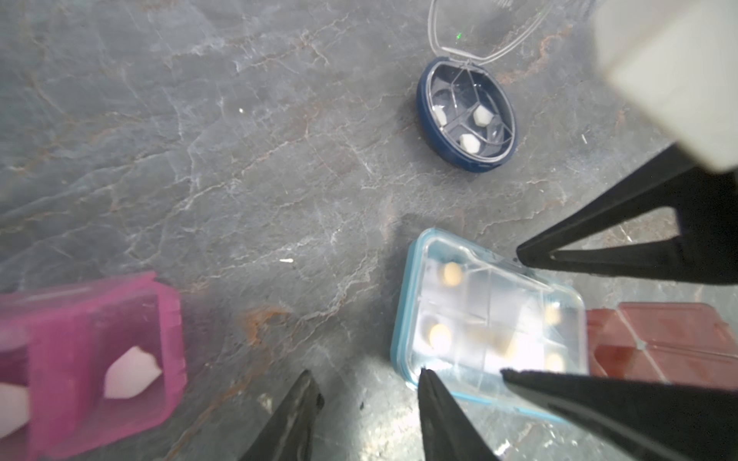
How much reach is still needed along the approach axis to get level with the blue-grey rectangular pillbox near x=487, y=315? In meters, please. 0.042
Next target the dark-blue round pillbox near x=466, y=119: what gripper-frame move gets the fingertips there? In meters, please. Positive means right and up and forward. 0.066, 0.074, 0.122
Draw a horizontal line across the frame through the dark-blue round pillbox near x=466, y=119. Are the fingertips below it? yes
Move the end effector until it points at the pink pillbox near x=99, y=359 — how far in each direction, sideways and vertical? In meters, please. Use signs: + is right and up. -0.088, 0.016
